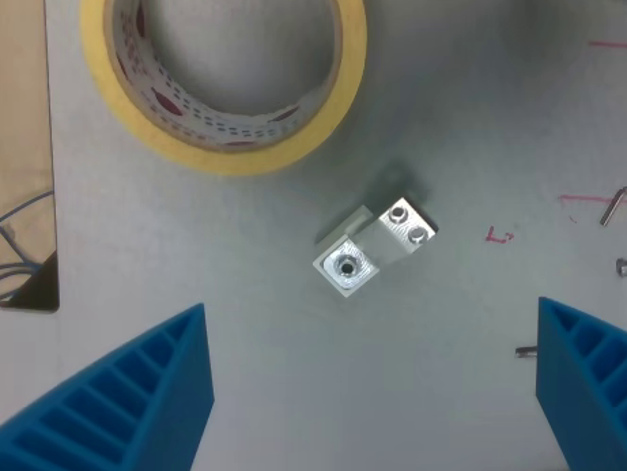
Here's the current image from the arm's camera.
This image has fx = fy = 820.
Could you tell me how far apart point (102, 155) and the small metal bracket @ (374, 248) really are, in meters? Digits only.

0.151

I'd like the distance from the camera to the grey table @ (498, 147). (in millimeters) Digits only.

427

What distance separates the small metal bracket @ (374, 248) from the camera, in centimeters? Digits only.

41.0

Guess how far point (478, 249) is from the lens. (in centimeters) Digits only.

45.1

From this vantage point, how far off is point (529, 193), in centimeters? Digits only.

43.6

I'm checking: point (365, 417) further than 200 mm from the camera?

yes

